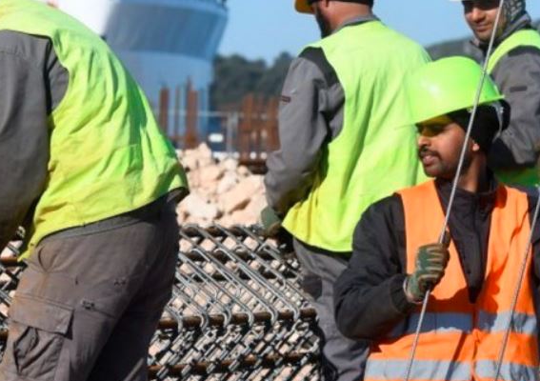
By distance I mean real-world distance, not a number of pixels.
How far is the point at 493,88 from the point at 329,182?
9.03 feet

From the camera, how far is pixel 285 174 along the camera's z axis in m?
12.6

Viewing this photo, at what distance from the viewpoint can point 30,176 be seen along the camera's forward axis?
9.98m

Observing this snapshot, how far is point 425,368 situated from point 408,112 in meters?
3.25

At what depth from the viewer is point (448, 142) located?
9.62 m

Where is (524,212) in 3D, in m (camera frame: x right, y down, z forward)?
(0.69, 0.06, 9.76)

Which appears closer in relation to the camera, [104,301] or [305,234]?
[104,301]

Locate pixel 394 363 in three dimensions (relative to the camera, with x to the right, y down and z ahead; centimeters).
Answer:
(33, 46, 954)

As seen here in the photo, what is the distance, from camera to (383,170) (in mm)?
12661

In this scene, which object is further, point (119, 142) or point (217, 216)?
point (217, 216)

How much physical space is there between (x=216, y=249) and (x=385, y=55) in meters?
1.43

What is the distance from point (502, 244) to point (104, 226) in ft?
4.16

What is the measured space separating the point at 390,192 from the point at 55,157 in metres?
2.72

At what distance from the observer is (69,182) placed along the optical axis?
10200mm

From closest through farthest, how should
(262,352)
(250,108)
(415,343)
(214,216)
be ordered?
(415,343) < (262,352) < (214,216) < (250,108)

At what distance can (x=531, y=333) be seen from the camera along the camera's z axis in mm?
9673

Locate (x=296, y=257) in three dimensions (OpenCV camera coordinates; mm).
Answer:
(100, 252, 13463)

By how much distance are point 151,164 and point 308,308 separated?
2.59 m

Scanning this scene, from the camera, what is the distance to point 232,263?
13.6 metres

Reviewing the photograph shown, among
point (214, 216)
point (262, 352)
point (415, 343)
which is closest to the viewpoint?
point (415, 343)

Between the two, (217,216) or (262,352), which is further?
(217,216)

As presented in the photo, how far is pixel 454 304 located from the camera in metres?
9.50

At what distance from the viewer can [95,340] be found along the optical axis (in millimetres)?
10293
